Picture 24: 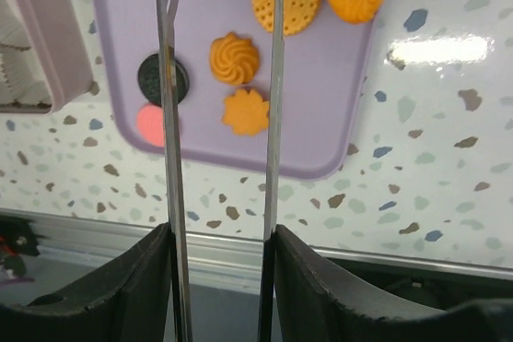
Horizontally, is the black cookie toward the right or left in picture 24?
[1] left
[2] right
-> 1
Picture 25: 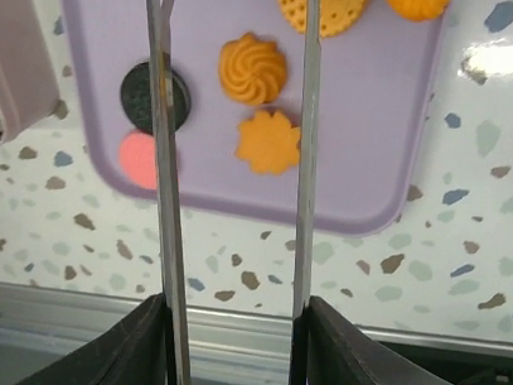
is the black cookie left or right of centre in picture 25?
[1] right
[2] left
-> 2
